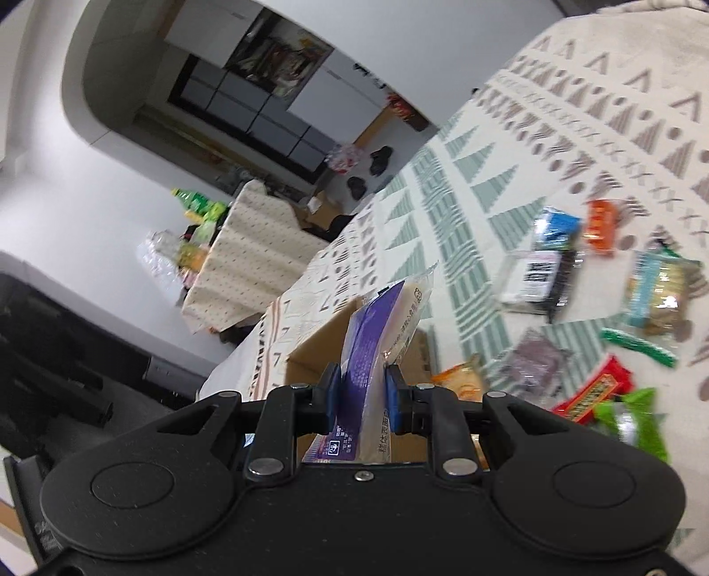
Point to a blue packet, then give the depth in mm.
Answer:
(554,226), 250 mm

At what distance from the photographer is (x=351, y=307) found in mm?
333

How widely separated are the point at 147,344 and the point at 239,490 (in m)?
2.007

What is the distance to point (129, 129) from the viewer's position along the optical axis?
2.473 metres

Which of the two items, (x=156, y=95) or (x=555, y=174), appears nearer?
(x=555, y=174)

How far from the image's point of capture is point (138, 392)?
2.262 meters

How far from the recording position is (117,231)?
1580 mm

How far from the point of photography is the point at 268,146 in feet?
10.182

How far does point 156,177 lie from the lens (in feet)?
5.120

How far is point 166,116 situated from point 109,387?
2706 millimetres

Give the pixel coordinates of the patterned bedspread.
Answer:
[554, 146]

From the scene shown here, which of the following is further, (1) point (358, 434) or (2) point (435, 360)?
(2) point (435, 360)

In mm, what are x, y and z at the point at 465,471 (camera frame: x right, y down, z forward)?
(19, 34, 54)

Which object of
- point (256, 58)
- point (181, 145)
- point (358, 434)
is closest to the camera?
point (358, 434)

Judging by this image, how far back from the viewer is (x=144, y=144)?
255.2 centimetres

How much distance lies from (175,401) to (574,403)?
9.577ft

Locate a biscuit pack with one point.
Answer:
[660,297]

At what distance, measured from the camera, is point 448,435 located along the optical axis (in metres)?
0.069

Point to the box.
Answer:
(317, 350)

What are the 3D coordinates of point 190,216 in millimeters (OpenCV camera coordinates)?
(-744, -317, 1257)

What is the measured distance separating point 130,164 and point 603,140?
2083 mm
